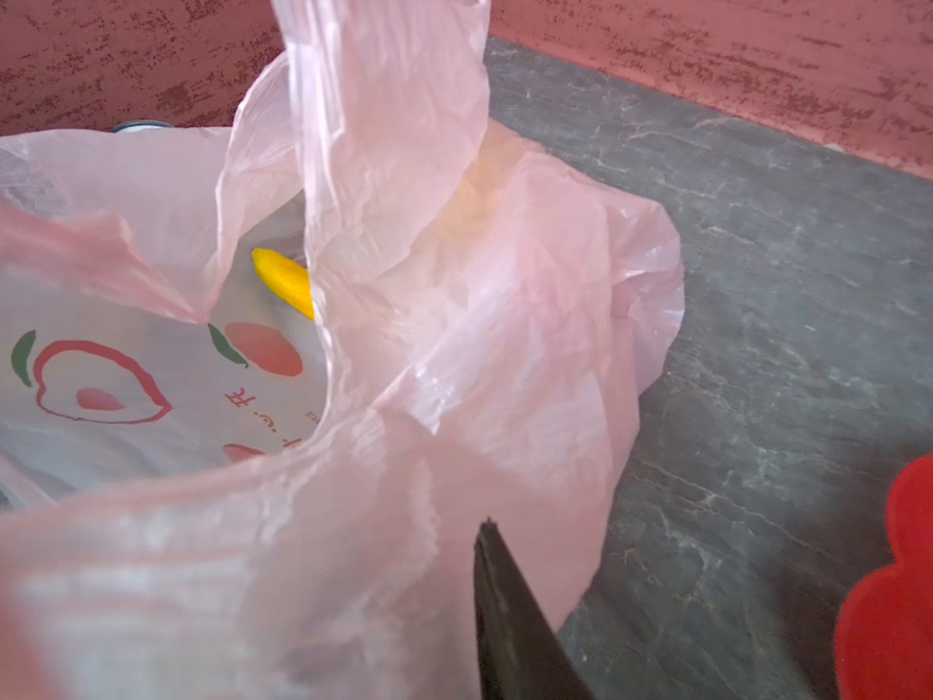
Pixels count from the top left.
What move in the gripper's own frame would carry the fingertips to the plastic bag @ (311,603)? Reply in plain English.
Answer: 2.1 cm left, 0.3 cm down and 0.8 cm back in the gripper frame.
